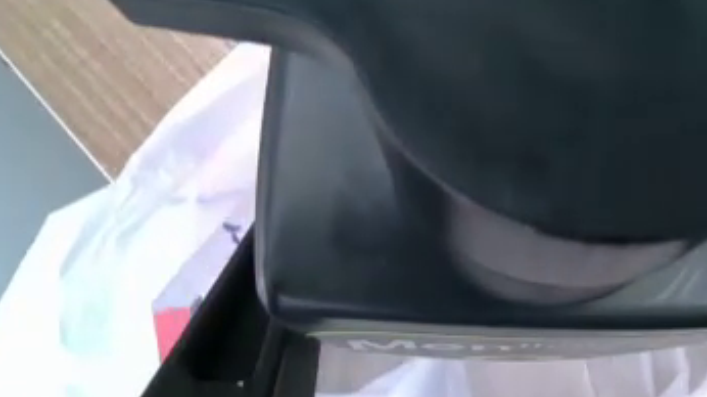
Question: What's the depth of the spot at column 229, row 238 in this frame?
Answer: I'd say 22.6 cm.

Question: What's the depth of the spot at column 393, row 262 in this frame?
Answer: I'd say 7.3 cm.

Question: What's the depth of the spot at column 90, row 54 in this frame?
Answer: I'd say 31.4 cm.

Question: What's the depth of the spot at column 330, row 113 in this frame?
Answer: I'd say 7.8 cm.

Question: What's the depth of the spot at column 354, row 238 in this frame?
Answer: I'd say 7.5 cm.

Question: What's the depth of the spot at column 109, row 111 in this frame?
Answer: I'd say 30.6 cm.

